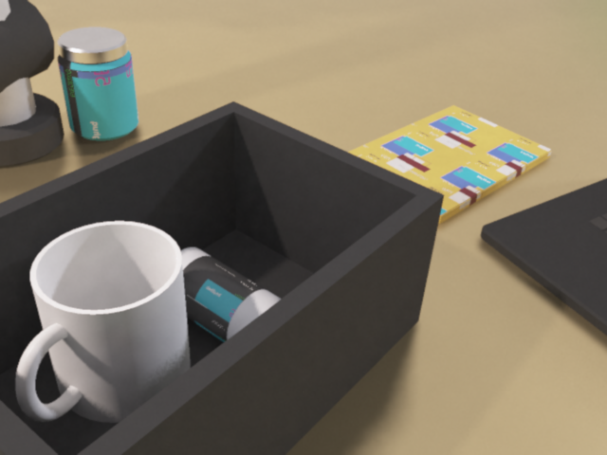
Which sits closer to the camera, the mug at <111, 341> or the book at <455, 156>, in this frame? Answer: Closer: the mug
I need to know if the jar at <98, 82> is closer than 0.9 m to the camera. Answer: Yep.
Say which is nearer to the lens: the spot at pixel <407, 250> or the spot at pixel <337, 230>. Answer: Closer: the spot at pixel <407, 250>
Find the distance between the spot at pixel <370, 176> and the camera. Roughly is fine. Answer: Somewhere near 0.47 m.
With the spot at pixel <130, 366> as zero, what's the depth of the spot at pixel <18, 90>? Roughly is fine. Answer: The spot at pixel <18, 90> is farther by 0.26 m.
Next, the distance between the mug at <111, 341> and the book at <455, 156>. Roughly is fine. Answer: Around 0.45 m, point to point.
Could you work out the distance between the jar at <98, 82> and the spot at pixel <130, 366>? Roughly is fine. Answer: Approximately 0.37 m.
